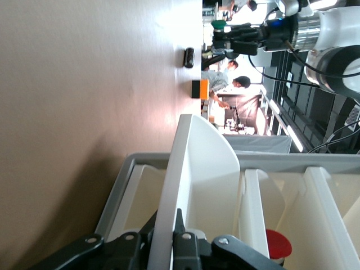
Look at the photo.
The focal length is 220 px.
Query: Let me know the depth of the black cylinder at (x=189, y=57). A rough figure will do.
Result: 71 cm
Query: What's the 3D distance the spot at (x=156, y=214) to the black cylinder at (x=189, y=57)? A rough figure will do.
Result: 64 cm
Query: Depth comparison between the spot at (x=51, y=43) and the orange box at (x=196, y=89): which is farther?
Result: the orange box at (x=196, y=89)
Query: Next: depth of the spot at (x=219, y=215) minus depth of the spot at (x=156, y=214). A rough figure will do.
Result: 11 cm
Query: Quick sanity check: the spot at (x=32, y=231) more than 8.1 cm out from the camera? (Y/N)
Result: Y
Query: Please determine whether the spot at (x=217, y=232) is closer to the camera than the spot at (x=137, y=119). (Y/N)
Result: Y
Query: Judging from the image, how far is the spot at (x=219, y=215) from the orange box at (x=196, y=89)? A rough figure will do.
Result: 67 cm
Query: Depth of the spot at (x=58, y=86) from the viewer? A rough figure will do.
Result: 15 cm
